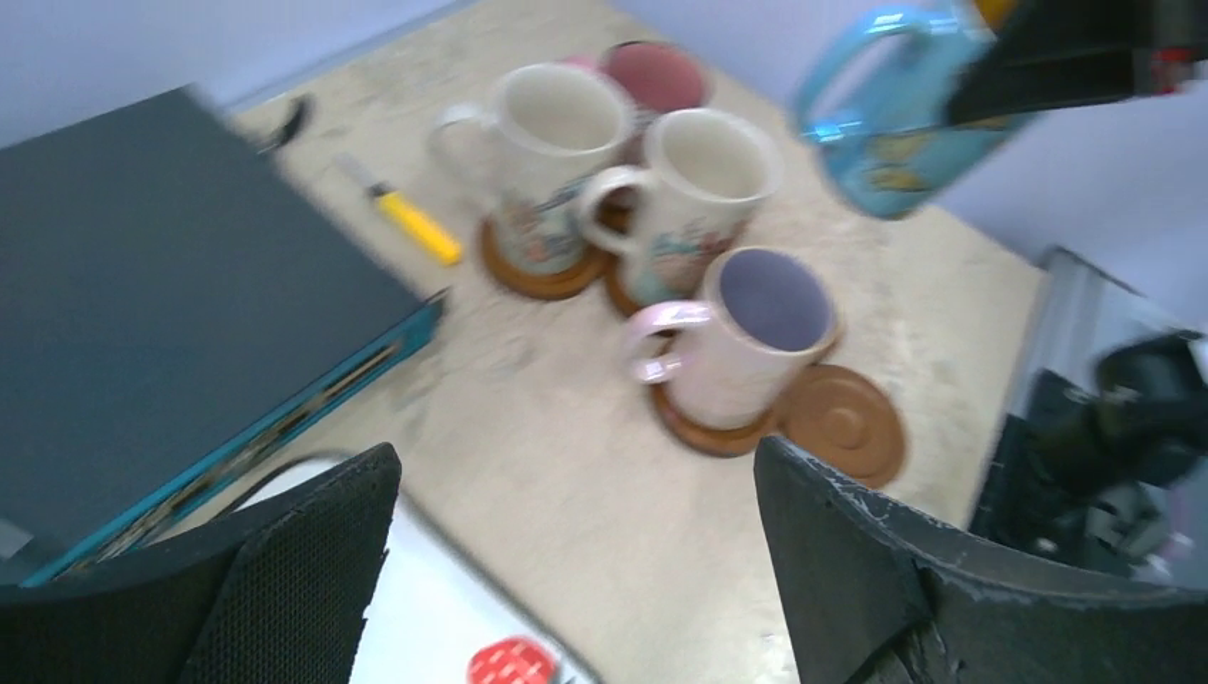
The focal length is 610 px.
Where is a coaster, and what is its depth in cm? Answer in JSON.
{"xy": [552, 288], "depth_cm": 49.9}
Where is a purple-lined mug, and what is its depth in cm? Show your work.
Location: (731, 391)
Opposite edges: (669, 395), (802, 262)
Size in pixels = √((802 - 669)² + (395 - 262)²) = 188 px
Real size ≈ 13.3 cm
Distance = focal length · real size / size in pixels = 610 · 13.3 / 188 = 43.2 cm
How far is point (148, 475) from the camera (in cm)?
33.4
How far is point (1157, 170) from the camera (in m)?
0.591
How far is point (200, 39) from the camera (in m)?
0.506
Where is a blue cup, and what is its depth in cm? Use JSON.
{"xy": [895, 153], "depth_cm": 34.1}
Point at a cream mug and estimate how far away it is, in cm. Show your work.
Location: (715, 171)
Opposite edges: (619, 256), (759, 131)
Size in pixels = √((759 - 619)² + (256 - 131)²) = 188 px
Real size ≈ 13.6 cm
Distance = focal length · real size / size in pixels = 610 · 13.6 / 188 = 44.1 cm
